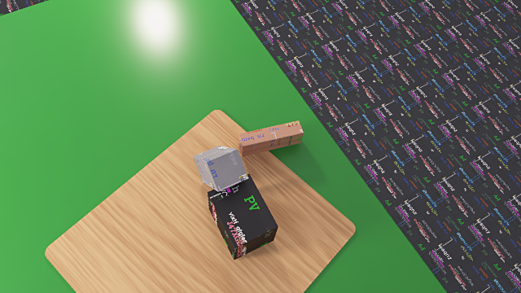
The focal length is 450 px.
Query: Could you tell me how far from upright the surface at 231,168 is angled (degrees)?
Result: 57
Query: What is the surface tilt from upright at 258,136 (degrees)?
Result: 90
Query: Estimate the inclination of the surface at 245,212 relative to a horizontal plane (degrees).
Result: 0
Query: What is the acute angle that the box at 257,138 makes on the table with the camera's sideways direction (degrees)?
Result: 17
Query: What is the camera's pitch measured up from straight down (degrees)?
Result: 28
